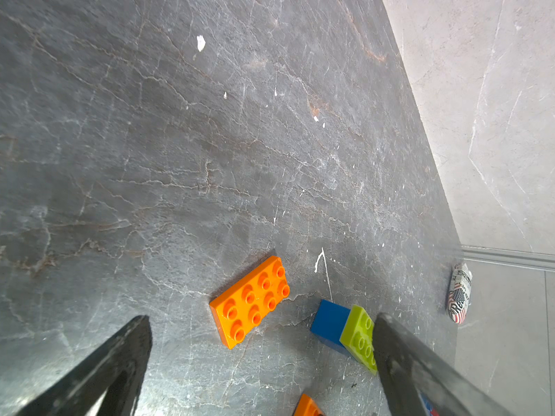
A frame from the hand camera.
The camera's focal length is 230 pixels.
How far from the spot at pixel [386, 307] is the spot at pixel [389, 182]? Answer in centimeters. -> I'd say 17.8cm.
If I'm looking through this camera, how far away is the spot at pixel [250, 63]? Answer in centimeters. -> It's 17.9cm away.
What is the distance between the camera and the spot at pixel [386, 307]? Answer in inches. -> That's 14.5in.
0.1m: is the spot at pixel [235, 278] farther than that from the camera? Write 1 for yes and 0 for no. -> 1
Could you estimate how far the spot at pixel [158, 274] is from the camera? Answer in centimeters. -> 13.2cm.
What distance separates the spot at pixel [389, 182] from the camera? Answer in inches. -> It's about 14.8in away.
